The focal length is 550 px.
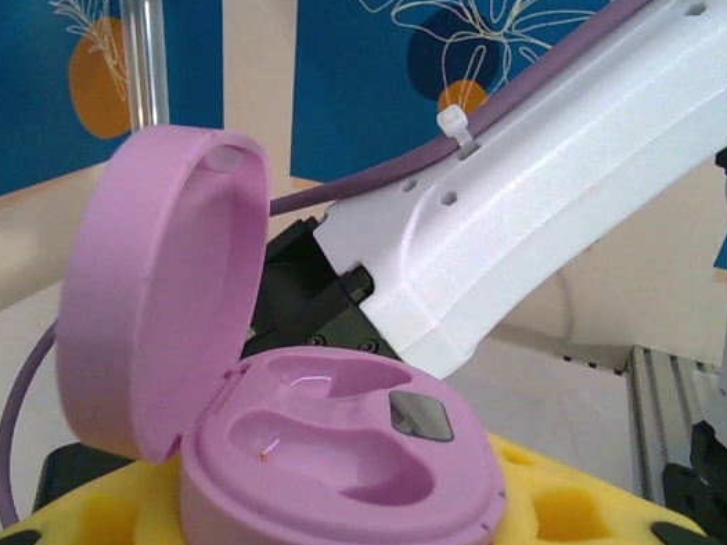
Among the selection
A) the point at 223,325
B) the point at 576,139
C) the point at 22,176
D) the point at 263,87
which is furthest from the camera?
the point at 263,87

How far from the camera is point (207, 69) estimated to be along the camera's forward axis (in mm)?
757

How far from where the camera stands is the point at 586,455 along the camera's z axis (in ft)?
1.72

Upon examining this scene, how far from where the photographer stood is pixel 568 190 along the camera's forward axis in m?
0.17

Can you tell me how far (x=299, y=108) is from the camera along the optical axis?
73.4cm

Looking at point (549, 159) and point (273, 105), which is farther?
point (273, 105)

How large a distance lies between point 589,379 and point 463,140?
533 mm

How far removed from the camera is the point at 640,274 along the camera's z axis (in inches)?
26.25

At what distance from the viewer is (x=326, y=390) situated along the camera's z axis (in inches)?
3.87

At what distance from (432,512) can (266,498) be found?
1.9 cm

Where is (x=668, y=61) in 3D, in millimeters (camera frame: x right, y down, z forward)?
(88, -61, 161)

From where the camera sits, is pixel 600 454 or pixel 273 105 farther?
pixel 273 105

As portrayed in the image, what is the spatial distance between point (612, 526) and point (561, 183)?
0.12 m

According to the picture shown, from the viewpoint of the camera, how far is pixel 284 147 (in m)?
0.77

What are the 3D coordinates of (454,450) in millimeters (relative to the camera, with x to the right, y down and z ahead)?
(13, 25, 77)

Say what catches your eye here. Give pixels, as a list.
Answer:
- pink oval charging case (342,482)

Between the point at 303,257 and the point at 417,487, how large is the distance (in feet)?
0.42

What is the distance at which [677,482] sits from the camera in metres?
0.49
